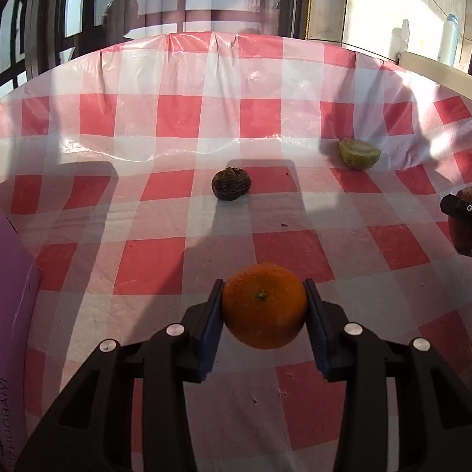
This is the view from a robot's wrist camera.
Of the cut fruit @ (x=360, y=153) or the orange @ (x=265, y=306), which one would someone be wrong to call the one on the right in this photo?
The orange
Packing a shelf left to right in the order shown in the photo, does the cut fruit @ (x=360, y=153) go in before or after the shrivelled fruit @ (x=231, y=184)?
After
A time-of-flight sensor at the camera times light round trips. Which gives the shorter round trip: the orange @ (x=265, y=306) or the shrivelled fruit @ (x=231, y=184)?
The orange
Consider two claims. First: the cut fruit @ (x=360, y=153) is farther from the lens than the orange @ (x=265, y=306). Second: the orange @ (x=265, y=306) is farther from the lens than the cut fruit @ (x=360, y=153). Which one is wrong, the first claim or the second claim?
The second claim
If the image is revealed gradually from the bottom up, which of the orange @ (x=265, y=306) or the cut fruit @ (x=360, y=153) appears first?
The orange
